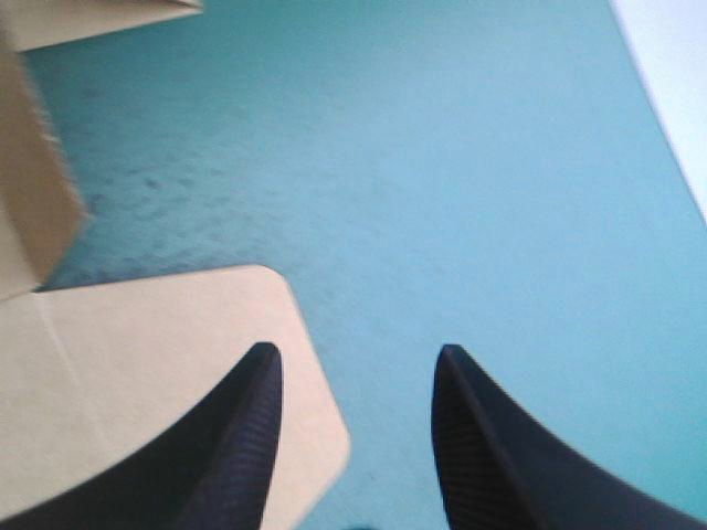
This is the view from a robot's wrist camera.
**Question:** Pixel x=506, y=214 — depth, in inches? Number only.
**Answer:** 13.1

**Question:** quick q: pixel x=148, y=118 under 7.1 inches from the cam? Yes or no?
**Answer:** no

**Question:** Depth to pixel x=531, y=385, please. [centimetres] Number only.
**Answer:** 34.0

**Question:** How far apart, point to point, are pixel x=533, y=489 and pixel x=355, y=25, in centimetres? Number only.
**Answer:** 26.6

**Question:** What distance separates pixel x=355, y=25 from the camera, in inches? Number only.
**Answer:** 11.5

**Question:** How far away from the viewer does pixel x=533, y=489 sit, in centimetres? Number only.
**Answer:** 6.8

